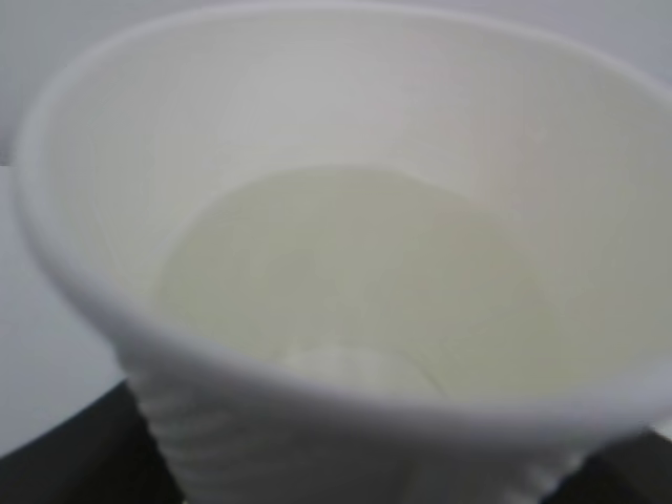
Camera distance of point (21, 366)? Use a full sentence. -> The distance between the lens and point (21, 366) is 16.4 cm.
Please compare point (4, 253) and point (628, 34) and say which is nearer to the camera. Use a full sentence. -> Comparing how far point (4, 253) and point (628, 34) are from the camera, the nearer is point (4, 253).
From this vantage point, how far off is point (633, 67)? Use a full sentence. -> The camera sees point (633, 67) at a depth of 28.6 cm.
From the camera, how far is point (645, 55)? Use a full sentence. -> Point (645, 55) sits 28.3 cm from the camera.
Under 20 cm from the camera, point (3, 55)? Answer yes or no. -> no
